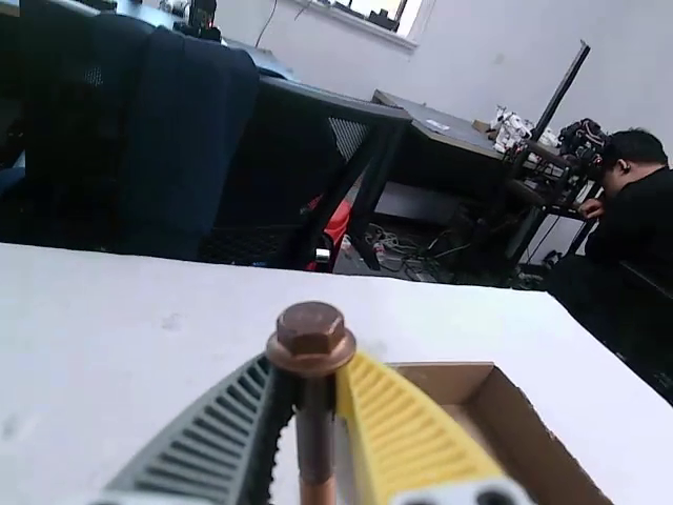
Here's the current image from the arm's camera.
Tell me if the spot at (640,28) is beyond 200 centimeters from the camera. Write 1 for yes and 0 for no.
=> 1
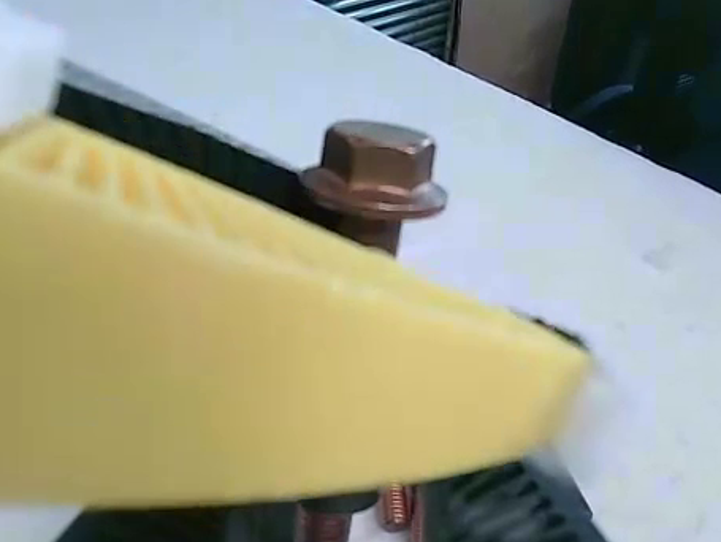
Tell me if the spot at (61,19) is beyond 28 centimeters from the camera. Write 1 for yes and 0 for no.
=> 1
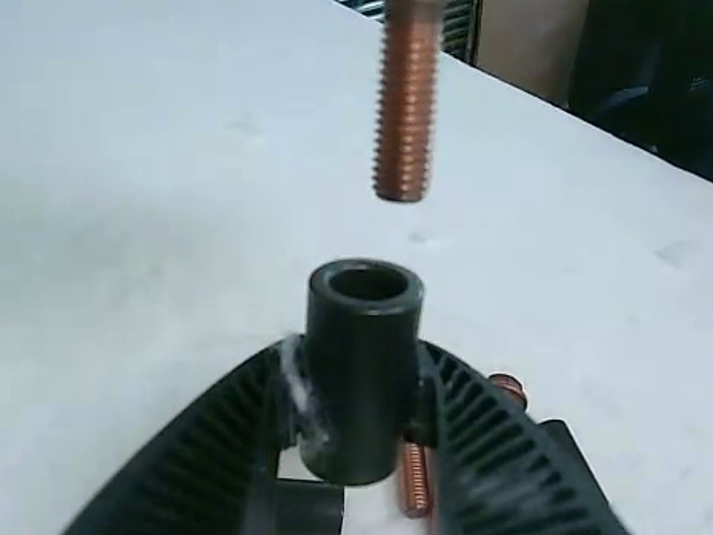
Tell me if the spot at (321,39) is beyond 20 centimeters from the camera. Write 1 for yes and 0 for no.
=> 1
